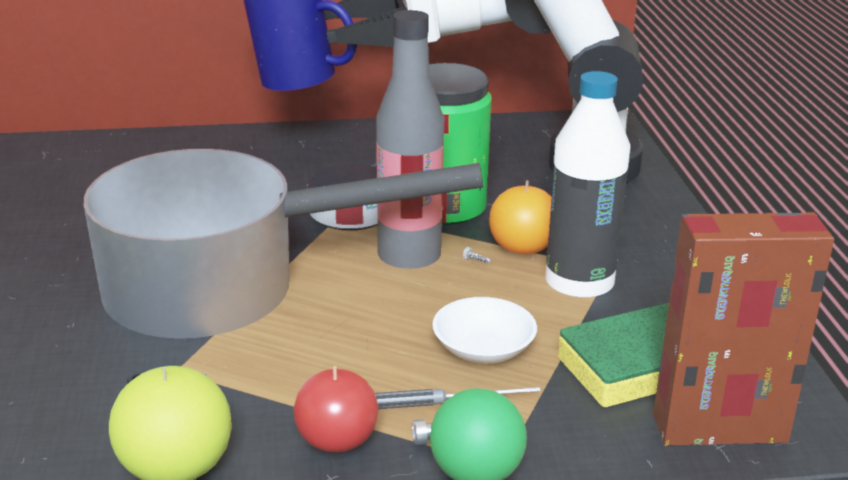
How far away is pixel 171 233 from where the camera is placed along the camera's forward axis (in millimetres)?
1051

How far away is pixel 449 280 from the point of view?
101.0cm

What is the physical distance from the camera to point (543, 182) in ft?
3.888

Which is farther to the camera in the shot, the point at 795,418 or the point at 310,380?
the point at 795,418

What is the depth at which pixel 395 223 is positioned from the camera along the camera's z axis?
1.006m

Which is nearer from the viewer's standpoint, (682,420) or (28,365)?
(682,420)

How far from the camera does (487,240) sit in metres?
1.075

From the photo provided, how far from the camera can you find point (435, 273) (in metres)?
1.020

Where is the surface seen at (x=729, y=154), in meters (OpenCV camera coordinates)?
(0.894, -0.250, 3.262)

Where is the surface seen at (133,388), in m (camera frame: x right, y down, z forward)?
(-0.195, 0.100, 0.750)

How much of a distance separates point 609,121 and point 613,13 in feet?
1.547

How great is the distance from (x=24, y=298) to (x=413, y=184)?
35.7 cm

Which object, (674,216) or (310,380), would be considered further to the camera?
(674,216)

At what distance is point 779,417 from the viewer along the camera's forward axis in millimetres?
806

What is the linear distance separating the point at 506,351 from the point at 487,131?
0.907 feet

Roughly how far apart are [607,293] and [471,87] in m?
0.229

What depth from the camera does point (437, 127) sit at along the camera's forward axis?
3.179 ft
